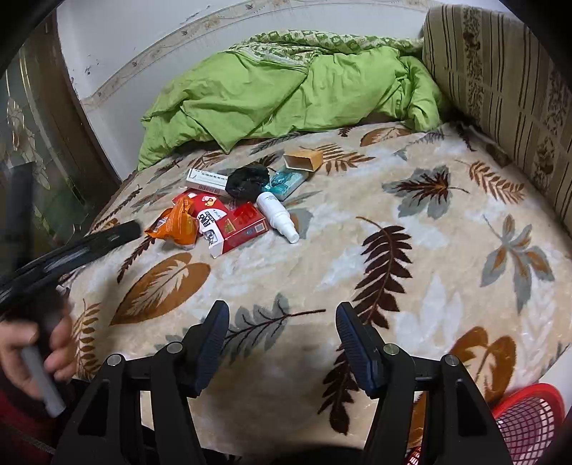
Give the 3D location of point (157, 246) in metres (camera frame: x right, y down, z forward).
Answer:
(-0.219, -0.002, 0.344)

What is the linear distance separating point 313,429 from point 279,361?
0.07m

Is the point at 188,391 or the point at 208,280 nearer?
the point at 188,391

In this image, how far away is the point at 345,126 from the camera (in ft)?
1.74

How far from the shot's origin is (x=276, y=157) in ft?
1.52

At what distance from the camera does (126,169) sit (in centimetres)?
99.5

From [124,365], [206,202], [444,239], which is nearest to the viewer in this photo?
[124,365]

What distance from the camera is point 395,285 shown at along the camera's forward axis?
7.61 inches

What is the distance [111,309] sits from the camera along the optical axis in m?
0.26

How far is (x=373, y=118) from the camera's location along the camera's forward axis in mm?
532

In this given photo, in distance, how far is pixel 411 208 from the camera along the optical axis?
0.26m

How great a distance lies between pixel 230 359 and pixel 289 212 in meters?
0.22

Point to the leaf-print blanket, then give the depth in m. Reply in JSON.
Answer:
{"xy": [358, 200], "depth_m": 0.300}

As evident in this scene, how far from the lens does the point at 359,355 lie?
82 mm

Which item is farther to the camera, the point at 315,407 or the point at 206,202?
the point at 206,202

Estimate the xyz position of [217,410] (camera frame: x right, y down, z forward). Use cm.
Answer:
(-5.9, 14.9, 15.3)

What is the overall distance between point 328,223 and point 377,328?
0.15m

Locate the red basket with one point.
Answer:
(529, 426)

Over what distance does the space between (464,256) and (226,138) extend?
59.6cm
